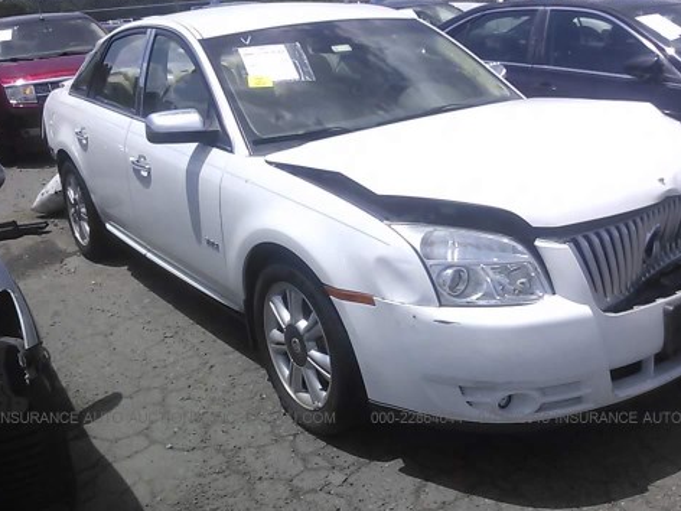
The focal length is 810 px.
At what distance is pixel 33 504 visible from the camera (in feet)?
8.24

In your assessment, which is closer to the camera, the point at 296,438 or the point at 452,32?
the point at 296,438

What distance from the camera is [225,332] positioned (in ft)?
14.9

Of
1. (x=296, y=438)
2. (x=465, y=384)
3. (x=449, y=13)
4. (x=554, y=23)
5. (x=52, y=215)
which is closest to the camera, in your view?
(x=465, y=384)

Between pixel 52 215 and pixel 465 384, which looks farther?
pixel 52 215

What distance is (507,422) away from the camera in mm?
2796

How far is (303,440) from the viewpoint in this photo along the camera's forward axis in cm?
341

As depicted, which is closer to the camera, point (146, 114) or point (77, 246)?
point (146, 114)

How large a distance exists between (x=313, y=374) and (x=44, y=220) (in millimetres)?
4809

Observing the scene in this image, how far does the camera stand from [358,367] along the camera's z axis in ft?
10.00

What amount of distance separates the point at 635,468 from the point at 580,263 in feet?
2.85

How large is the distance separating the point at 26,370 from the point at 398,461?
1.45m

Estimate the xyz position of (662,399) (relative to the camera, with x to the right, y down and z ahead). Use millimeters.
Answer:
(1371, 610, 3421)

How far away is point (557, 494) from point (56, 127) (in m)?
4.39

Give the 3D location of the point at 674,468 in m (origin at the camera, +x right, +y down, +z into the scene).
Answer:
(1.24, 0.79, 3.00)

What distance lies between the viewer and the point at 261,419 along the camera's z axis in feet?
11.9

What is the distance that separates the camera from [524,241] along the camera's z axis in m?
2.76

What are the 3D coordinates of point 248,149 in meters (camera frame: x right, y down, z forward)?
(-0.40, -0.47, 3.57)

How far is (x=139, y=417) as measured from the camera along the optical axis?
3.75m

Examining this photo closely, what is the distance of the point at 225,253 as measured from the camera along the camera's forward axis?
368 centimetres

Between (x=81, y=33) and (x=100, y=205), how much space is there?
21.2 ft

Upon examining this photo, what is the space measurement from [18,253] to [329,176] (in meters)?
4.15

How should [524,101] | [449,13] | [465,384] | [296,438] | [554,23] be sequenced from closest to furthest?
[465,384], [296,438], [524,101], [554,23], [449,13]
